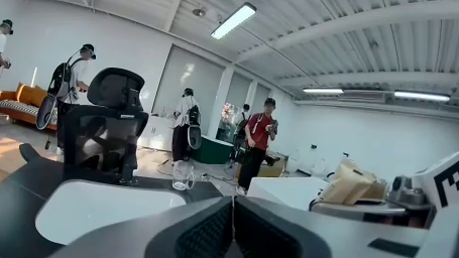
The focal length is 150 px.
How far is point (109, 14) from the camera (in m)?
2.37
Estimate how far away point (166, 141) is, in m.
3.08
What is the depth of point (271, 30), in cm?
252.4
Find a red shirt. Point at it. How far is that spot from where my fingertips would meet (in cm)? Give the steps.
Where the fingertips would meet: pixel (243, 192), depth ≈ 11.0 cm
Red shirt: pixel (259, 135), depth ≈ 230.4 cm
Ahead = object depth − fingertip depth = 230.4 − 11.0 = 219.4 cm
Right of the fingertips ≈ 40.2 cm
Down from the fingertips ≈ 14.6 cm
Distance = √(ahead² + right² + down²) = √(219.4² + 40.2² + 14.6²) = 223.5 cm
